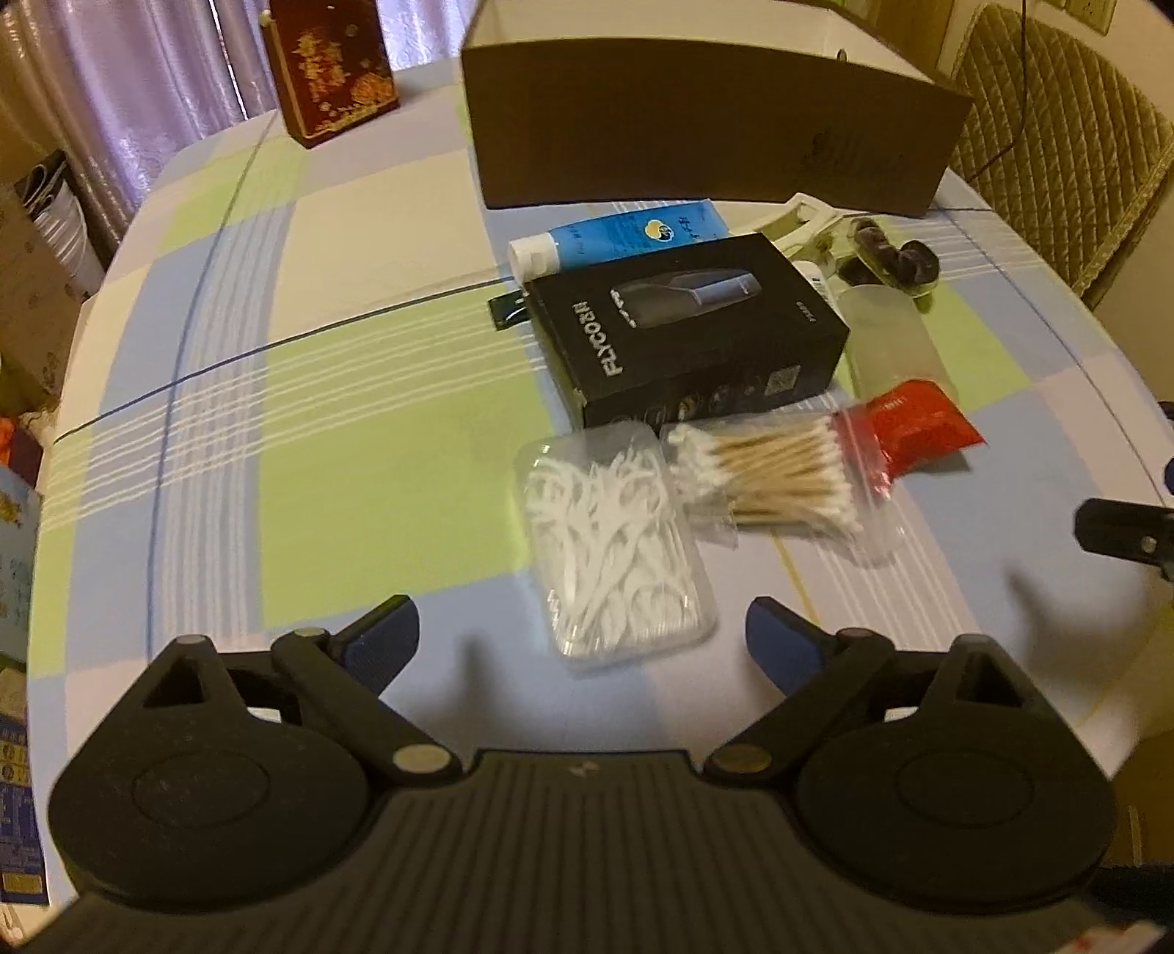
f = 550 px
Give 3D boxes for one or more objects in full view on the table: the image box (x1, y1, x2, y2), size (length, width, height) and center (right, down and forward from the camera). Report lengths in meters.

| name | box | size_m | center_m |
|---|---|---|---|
| cotton swab pack | [518, 422, 716, 664] | [0.084, 0.056, 0.027] | [0.009, 0.026, 0.203] |
| cotton swab pack | [663, 408, 892, 542] | [0.096, 0.058, 0.024] | [0.083, 0.002, 0.216] |

